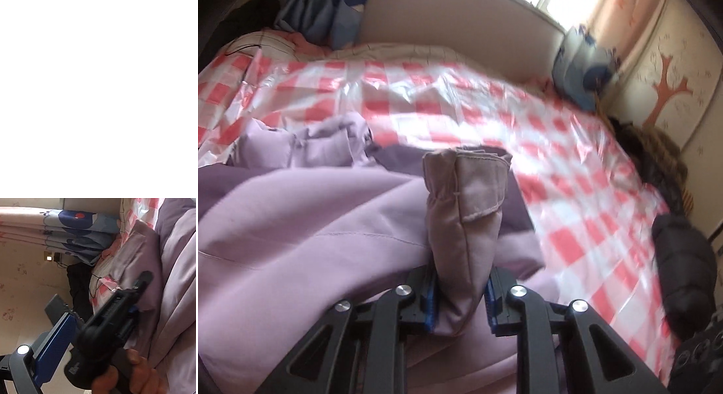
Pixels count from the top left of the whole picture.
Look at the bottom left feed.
Prompt: Which one's further back, the held sleeve at [134, 264] or point [91, 280]?
A) point [91, 280]
B) the held sleeve at [134, 264]
Response: A

Prompt: Estimate how far from the lens point [94, 354] is.
A) 89 mm
B) 278 mm
C) 158 mm
Response: C

Prompt: Which one is less deep in the scene, point [130, 206] or point [91, 227]?
A) point [91, 227]
B) point [130, 206]
Response: B

Prompt: Give the depth of point [151, 329] relative to the camera.
A) 242 mm
B) 403 mm
Response: A

Prompt: Tell which is farther away: point [177, 289] or point [106, 271].
A) point [177, 289]
B) point [106, 271]
Response: B

Prompt: How far from the held sleeve at [134, 264] is point [106, 271]?
A) 1306 mm
B) 676 mm
Response: B

